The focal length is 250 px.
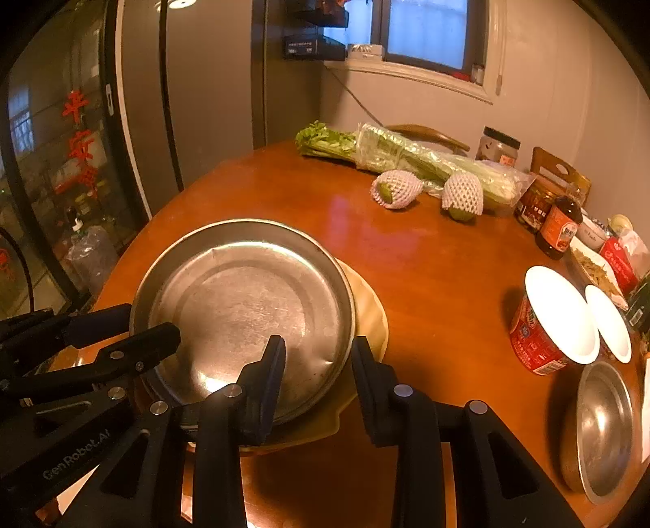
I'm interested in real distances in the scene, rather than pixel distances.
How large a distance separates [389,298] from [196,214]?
0.256 metres

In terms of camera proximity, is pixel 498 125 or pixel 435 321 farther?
pixel 498 125

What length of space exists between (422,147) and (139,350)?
404mm

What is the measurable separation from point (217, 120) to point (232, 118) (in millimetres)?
79

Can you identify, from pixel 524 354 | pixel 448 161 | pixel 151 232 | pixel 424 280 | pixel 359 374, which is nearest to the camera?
pixel 359 374

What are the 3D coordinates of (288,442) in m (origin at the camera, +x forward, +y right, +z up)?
(0.094, -0.015, -0.074)

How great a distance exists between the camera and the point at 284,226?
0.170 meters

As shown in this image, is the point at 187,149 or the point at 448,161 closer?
the point at 448,161

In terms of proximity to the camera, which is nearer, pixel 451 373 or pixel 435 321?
pixel 451 373

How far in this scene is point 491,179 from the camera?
29.5 cm

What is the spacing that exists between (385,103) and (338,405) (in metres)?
1.412

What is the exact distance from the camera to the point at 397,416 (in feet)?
0.218

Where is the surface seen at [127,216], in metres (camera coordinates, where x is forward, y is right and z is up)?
(1.280, -1.306, 0.413)

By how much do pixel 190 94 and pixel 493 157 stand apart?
1039 millimetres

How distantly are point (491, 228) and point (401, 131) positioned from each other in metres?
1.030

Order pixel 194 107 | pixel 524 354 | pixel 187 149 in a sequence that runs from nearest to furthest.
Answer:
1. pixel 524 354
2. pixel 194 107
3. pixel 187 149

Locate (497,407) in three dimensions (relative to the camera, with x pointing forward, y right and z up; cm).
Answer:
(13.6, 13.3, -9.8)

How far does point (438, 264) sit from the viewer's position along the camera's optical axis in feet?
0.806

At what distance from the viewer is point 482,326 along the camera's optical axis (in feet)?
0.622

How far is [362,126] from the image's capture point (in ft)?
1.156

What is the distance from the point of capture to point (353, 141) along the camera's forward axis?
0.375m

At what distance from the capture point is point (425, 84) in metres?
0.910

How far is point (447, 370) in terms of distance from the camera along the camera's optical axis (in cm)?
16.2
